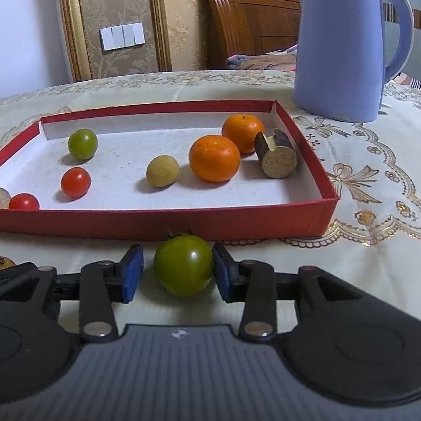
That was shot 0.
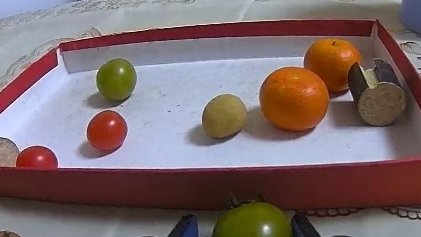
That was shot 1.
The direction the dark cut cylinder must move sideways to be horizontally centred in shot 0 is left.
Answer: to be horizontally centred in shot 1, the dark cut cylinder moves left.
